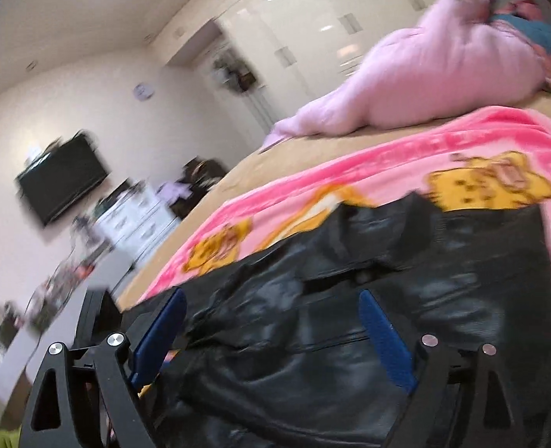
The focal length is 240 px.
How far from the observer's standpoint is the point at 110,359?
5.5cm

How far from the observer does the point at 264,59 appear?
2145 mm

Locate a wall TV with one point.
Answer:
[61, 181]

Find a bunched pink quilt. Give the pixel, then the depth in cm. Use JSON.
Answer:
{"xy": [422, 77], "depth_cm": 43.9}

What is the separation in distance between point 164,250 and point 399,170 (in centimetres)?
90.4

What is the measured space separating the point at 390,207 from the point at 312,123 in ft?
2.636

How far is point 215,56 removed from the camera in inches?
105.85

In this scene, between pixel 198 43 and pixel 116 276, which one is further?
pixel 198 43

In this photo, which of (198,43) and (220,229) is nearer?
(220,229)

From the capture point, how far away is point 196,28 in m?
2.040

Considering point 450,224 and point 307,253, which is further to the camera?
point 307,253

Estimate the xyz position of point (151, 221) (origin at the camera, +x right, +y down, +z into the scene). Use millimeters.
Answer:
(-971, -25, 1681)

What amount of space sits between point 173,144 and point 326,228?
255.2 centimetres

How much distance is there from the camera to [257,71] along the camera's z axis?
2.257m

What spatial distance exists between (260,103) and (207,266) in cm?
304.6

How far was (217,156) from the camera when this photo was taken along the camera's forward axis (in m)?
2.965

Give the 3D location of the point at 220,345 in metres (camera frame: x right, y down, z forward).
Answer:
(-0.067, 0.149, 0.261)

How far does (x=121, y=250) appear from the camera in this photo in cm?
142.5

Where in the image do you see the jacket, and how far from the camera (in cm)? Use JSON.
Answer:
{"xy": [333, 318], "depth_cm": 22.7}

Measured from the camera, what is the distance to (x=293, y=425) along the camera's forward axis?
0.152 meters
